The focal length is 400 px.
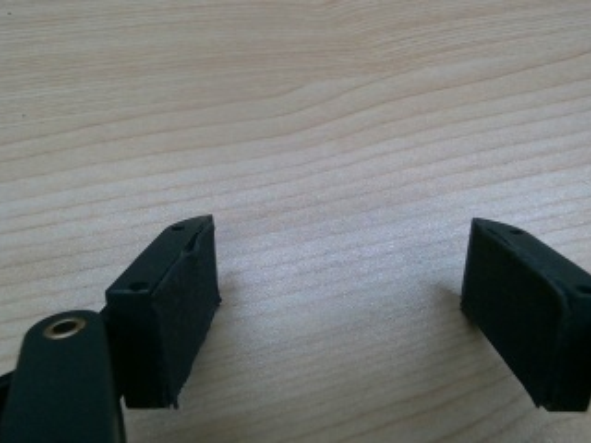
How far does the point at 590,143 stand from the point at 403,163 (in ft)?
0.215

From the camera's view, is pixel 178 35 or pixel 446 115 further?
pixel 178 35

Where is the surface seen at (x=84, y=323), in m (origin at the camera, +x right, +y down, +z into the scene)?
(-0.033, 0.016, 0.064)

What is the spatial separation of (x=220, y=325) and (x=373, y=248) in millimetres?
47

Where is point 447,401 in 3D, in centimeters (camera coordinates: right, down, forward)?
(3.6, 4.3, 9.4)

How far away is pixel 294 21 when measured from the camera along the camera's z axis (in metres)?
0.166

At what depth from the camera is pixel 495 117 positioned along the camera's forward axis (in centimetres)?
13.9

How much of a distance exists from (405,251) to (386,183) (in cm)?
2.4

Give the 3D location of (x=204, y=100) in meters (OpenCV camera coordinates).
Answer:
(-0.033, -0.043, 0.144)

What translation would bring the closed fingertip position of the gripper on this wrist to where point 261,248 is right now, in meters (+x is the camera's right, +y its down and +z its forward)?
(-0.021, 0.000, 0.002)

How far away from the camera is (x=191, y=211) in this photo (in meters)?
0.121

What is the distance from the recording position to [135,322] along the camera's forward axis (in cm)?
6.5

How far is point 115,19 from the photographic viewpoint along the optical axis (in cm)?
16.7

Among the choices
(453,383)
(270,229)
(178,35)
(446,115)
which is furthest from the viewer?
(178,35)

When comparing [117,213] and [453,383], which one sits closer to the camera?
[453,383]

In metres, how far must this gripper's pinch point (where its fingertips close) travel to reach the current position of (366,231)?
0.011

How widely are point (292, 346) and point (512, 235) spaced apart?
0.057 meters

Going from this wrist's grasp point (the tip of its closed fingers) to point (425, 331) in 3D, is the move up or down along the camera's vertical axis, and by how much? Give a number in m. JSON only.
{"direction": "down", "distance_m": 0.021}

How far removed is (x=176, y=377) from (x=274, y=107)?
99mm

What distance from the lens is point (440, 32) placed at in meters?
0.162

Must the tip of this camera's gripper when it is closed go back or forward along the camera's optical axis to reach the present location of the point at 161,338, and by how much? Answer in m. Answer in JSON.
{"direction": "back", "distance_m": 0.048}

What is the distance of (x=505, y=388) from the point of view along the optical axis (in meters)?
0.096

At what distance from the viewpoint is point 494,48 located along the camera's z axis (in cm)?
15.7

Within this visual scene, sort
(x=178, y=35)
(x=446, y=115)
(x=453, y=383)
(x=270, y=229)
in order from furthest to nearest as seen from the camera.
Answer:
1. (x=178, y=35)
2. (x=446, y=115)
3. (x=270, y=229)
4. (x=453, y=383)

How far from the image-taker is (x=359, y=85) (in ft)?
0.482

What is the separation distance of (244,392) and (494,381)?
0.061 meters

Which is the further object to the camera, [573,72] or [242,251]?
[573,72]
